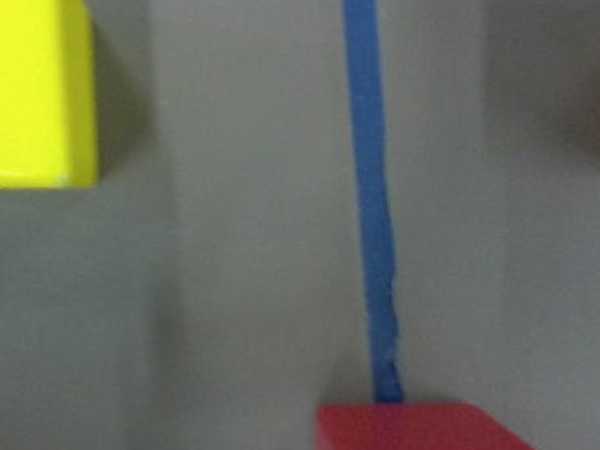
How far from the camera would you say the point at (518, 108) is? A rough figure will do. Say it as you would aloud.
twenty-two centimetres
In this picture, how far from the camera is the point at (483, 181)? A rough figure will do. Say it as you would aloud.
twenty-two centimetres
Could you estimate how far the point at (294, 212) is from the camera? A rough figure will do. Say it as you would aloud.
twenty-one centimetres
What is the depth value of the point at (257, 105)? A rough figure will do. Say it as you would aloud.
twenty-one centimetres
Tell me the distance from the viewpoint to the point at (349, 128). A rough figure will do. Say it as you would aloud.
twenty-one centimetres
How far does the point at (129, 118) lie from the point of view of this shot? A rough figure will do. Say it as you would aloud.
twenty centimetres
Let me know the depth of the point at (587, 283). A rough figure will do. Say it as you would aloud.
twenty-three centimetres
